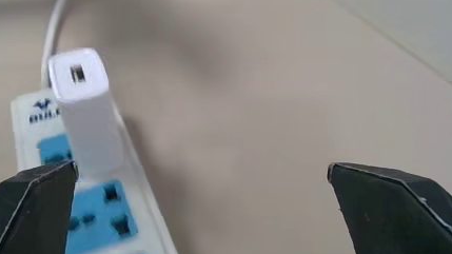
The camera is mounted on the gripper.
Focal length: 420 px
Measured across, the white charger comes to 23 mm.
The actual length of the white charger is close to 62 mm.
In camera coordinates, the white charger has a depth of 186 mm.
